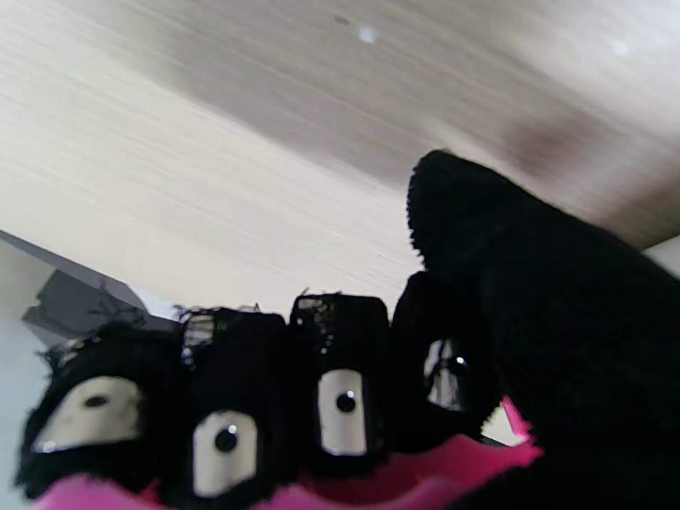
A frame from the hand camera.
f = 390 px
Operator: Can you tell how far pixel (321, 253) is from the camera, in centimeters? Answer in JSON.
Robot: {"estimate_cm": 18.4}
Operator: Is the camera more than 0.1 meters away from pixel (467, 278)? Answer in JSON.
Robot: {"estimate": false}
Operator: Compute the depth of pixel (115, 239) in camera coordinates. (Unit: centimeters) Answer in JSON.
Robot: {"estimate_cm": 25.1}
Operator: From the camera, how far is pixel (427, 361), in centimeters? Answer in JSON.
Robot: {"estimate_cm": 8.1}
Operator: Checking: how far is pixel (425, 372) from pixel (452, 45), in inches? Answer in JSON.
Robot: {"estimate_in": 2.7}
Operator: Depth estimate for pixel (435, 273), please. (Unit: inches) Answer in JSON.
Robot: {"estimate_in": 3.5}
